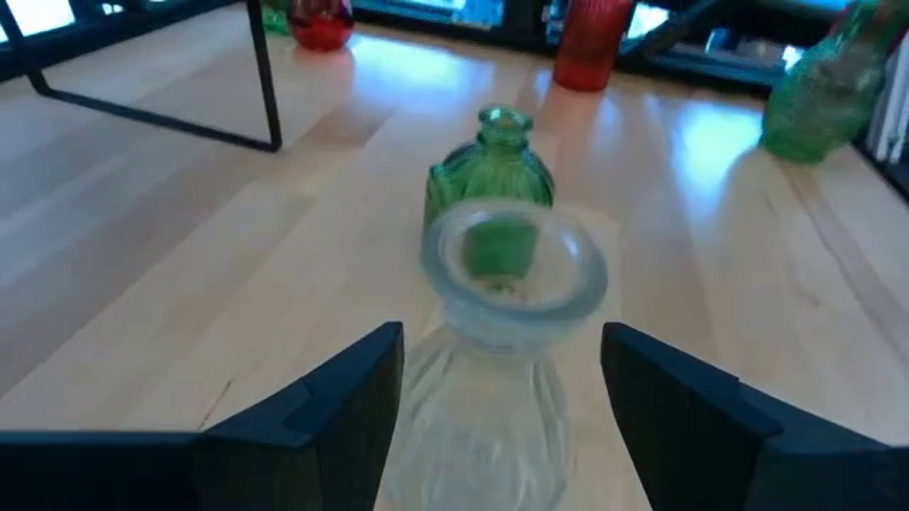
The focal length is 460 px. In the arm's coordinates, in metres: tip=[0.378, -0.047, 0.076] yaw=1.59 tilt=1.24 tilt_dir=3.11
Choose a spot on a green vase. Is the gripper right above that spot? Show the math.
Green vase: at (493, 169)
Spot straight below the gripper: (456, 495)
Offset right in the picture ≈ 0.009 m
Offset up in the picture ≈ 0.124 m
Picture right, in the arm's axes = (cos(yaw), sin(yaw)) = (cos(1.59), sin(1.59)) = (-0.019, 1.000)
Picture up, in the arm's axes = (-sin(yaw), cos(yaw)) = (-1.000, -0.019)
Move = offset right × picture right + offset up × picture up = 0.009 × (-0.019, 1.000) + 0.124 × (-1.000, -0.019) = (-0.124, 0.007) m
Goal = tip + move = (0.378, -0.047) + (-0.124, 0.007) = (0.254, -0.040) m
Distance to move = √((-0.124)² + 0.007²) = 0.124 m
Lined up (within 0.02 m)? 0.124 ≥ 0.02, so no
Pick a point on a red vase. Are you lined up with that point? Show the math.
Red vase: at (601, 37)
Spot straight below the gripper: (456, 495)
Offset right in the picture ≈ 0.130 m
Offset up in the picture ≈ 0.402 m
Picture right, in the arm's axes = (cos(yaw), sin(yaw)) = (cos(1.59), sin(1.59)) = (-0.019, 1.000)
Picture up, in the arm's axes = (-sin(yaw), cos(yaw)) = (-1.000, -0.019)
Move = offset right × picture right + offset up × picture up = 0.130 × (-0.019, 1.000) + 0.402 × (-1.000, -0.019) = (-0.404, 0.122) m
Goal = tip + move = (0.378, -0.047) + (-0.404, 0.122) = (-0.026, 0.075) m
Distance to move = √((-0.404)² + 0.122²) = 0.422 m
Lined up (within 0.02 m)? 0.422 ≥ 0.02, so no
